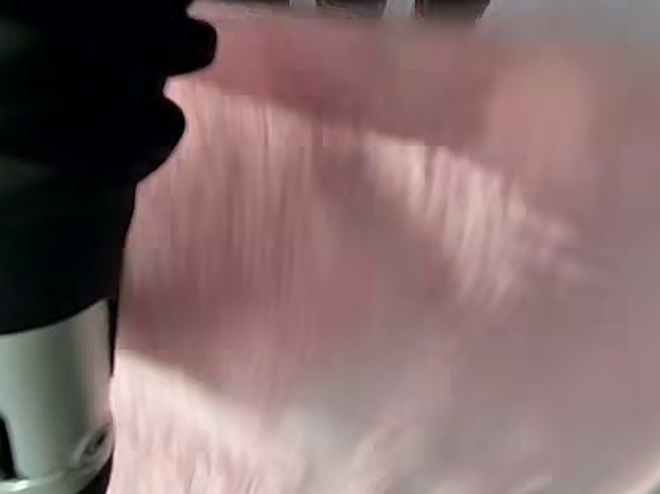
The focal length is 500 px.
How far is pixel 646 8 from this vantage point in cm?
13.4

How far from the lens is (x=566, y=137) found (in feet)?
0.374

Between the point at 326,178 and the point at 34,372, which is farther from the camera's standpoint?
the point at 326,178

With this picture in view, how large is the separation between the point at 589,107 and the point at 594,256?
3.6 cm

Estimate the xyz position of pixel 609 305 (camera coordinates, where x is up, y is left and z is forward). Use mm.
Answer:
(-15, -72, 135)

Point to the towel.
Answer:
(420, 286)

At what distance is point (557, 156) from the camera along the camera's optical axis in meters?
0.115

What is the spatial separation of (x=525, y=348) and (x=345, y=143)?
2.89 inches

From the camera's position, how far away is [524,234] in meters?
0.121

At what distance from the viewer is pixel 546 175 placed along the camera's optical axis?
11.6 cm

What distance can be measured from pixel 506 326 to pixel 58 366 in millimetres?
103

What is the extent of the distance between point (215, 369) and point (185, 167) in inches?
1.89

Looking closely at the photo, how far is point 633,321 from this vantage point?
13.9 centimetres

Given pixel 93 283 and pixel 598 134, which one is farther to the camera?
pixel 598 134

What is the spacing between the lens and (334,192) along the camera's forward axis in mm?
108

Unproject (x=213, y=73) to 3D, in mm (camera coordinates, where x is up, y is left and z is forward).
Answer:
(32, 22, 92)

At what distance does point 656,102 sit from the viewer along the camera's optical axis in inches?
4.63
